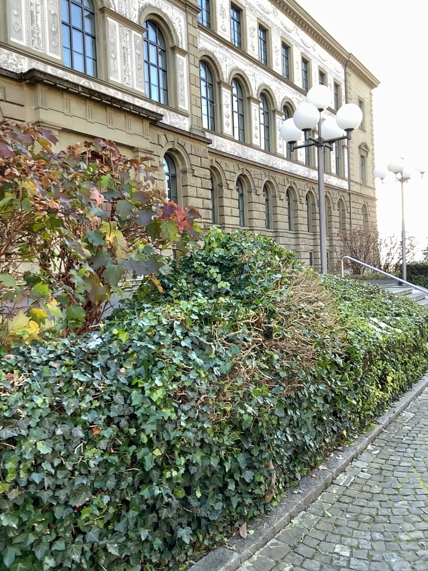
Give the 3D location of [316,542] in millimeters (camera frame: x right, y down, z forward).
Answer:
(629, 1597, 2881)

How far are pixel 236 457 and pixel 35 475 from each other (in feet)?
4.61

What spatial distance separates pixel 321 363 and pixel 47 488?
2.58m

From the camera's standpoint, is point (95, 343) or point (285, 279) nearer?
point (95, 343)

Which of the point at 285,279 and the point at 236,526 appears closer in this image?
the point at 236,526

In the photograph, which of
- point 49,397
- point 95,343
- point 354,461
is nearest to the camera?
point 49,397

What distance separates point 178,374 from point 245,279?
4.47 feet

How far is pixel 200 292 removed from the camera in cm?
342

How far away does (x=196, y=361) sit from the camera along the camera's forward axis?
275 cm

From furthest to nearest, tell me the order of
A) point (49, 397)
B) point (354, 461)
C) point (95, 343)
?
point (354, 461) → point (95, 343) → point (49, 397)

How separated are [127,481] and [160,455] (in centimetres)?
23

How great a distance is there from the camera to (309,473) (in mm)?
3721

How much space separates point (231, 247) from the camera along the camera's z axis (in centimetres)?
403

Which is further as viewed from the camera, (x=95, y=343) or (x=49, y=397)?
(x=95, y=343)

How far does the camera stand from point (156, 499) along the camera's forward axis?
2408 millimetres

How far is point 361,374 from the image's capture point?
4.82 meters

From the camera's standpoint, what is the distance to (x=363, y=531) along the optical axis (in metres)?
2.99

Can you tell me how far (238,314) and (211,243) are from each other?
1.08m

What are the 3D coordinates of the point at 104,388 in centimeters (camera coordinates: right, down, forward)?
(-53, 53, 232)

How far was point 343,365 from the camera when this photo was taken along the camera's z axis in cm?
456

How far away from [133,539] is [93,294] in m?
1.36

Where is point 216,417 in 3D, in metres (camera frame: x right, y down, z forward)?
(0.02, 0.81, 2.80)

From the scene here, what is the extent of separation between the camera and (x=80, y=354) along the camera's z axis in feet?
7.81
